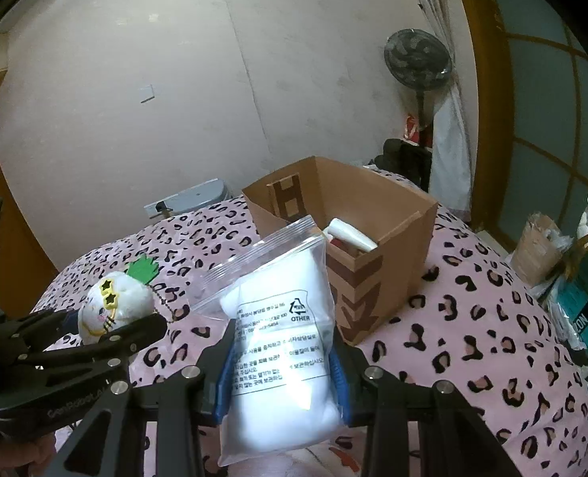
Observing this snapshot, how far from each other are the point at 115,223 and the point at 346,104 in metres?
1.61

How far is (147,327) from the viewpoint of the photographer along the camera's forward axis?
12.8cm

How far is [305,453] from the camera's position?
0.549 ft

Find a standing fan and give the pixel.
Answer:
(418,65)

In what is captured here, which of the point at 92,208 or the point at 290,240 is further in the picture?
the point at 92,208

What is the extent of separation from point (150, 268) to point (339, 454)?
0.25 m

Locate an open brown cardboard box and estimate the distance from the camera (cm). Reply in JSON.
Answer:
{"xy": [397, 258], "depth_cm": 24.8}

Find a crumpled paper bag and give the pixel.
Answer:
[535, 244]

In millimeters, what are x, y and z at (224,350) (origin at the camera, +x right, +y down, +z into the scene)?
(-26, 43, 84)

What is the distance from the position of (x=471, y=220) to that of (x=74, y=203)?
97.68 inches

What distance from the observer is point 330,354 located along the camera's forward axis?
3.39 inches

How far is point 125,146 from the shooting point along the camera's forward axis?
1.09 meters

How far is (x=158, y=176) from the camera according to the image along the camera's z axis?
4.064 feet

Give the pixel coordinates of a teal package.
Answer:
(587, 304)

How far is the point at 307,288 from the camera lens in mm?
105

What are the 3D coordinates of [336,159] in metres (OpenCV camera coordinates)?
(0.257, -0.470, 1.402)

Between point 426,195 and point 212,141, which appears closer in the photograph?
point 426,195

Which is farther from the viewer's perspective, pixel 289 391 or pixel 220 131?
pixel 220 131

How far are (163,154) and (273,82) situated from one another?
71.3cm

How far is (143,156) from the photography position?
1152 millimetres

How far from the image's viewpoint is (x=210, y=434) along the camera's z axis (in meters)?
0.22
